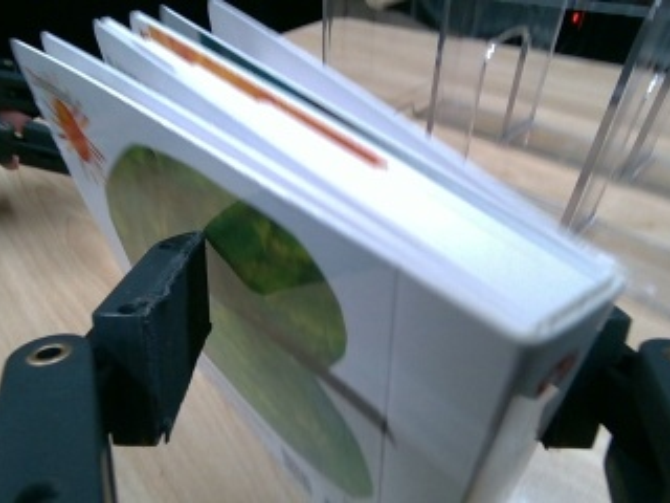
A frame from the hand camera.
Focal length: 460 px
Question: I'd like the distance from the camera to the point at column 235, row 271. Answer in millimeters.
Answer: The camera sees the point at column 235, row 271 at a depth of 96 millimeters.

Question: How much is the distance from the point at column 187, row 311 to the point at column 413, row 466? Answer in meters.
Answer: The point at column 187, row 311 and the point at column 413, row 466 sit about 0.048 meters from each other.

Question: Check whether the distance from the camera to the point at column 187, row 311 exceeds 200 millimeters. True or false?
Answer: False.

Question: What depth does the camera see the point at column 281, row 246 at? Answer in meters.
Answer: Seen from the camera, the point at column 281, row 246 lies at a depth of 0.078 meters.

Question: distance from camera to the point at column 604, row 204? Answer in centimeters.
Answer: In camera coordinates, the point at column 604, row 204 has a depth of 27.7 centimeters.

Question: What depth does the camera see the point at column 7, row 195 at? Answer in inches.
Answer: The point at column 7, row 195 is at a depth of 11.9 inches.

